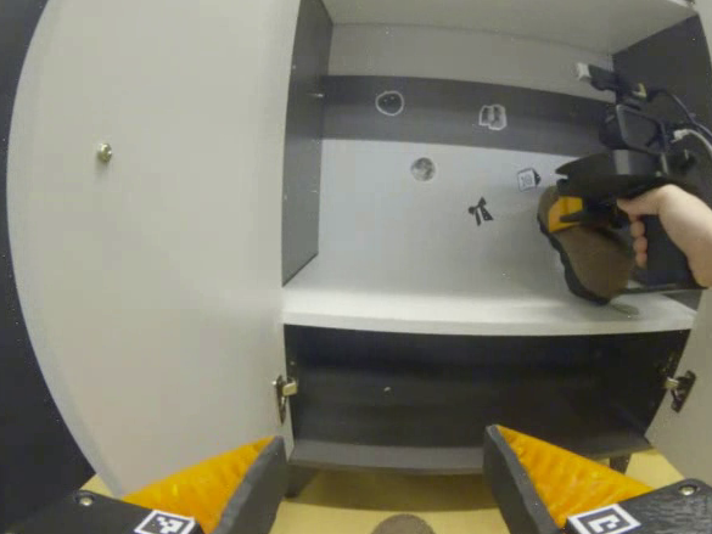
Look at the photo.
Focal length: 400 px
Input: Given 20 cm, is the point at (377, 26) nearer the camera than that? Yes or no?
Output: No.
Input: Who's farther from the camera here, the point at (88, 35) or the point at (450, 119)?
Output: The point at (450, 119).
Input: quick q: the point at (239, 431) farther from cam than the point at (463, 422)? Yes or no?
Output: No.
